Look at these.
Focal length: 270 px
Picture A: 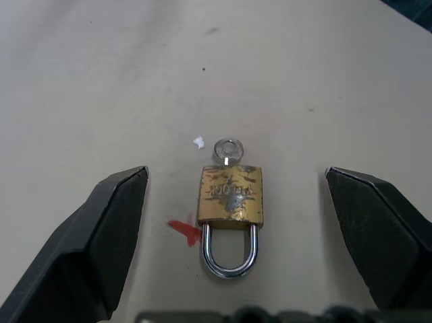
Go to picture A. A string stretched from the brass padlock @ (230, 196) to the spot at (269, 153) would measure 3 cm.
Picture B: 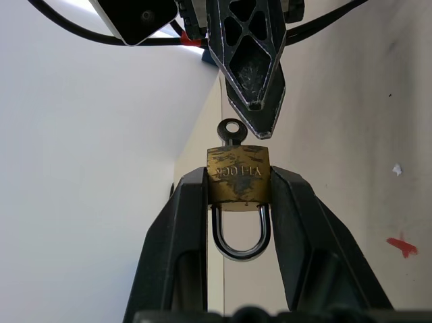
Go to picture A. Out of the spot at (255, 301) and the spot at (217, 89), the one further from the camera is the spot at (217, 89).
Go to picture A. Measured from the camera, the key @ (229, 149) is 12 cm away.
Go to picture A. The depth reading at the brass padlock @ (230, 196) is 10 cm.
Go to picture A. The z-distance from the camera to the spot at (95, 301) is 6 cm.
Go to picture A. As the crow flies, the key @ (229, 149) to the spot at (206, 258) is 5 cm.
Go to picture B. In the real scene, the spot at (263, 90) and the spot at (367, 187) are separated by 13 cm, point to point.
